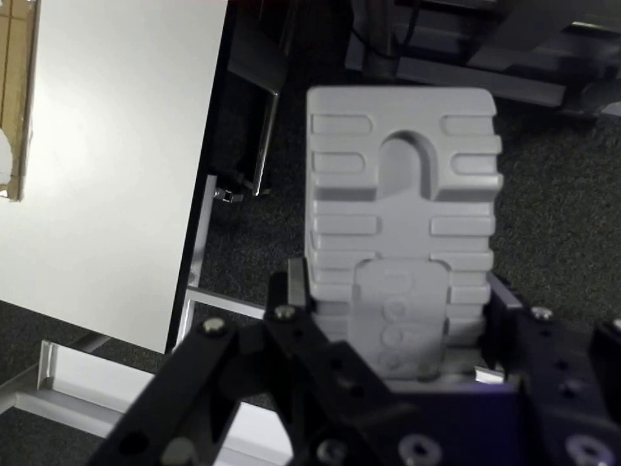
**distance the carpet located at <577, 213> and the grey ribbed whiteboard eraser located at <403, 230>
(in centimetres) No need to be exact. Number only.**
113

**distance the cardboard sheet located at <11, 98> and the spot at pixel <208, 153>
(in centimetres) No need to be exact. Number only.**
22

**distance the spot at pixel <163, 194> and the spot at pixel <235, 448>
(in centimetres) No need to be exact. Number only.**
34

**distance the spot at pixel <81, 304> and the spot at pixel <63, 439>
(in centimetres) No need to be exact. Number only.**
129

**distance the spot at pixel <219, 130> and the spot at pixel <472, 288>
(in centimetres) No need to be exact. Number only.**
111

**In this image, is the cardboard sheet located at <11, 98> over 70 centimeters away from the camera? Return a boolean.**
false

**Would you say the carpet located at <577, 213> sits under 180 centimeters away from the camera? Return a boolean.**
true

